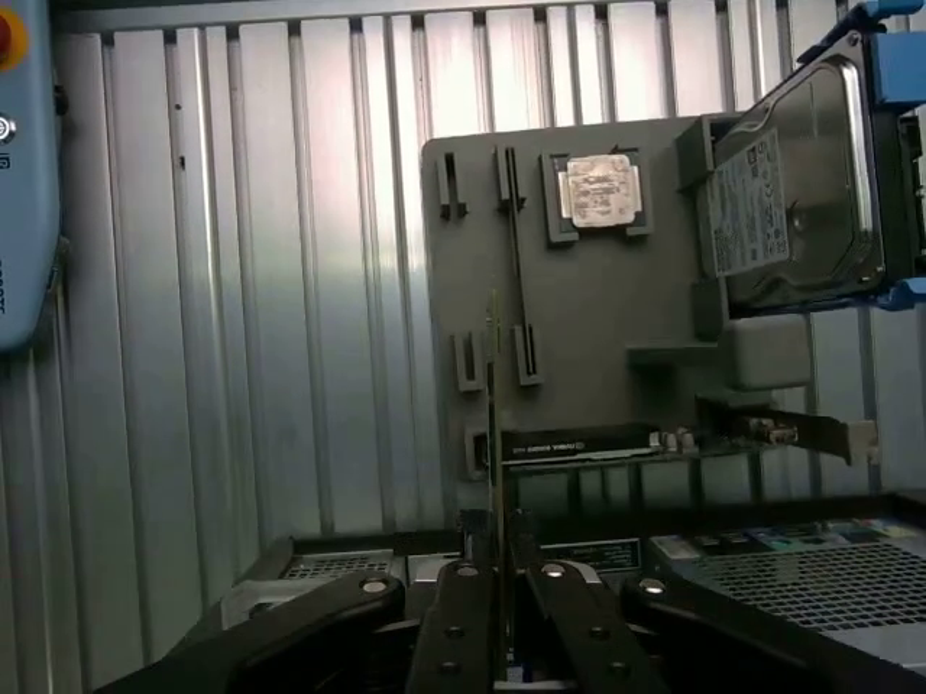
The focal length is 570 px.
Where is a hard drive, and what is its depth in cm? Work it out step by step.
Location: (796, 227)
Endpoints: (782, 83), (817, 301)
Size in pixels = √((817 − 782)² + (301 − 83)²) = 221 px
Real size ≈ 10.3 cm
Distance from the camera = focal length × real size ÷ size in pixels = 570 × 10.3 ÷ 221 = 26.6 cm
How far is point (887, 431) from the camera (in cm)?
36.7
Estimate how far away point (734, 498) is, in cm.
36.4
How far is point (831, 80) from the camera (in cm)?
22.6
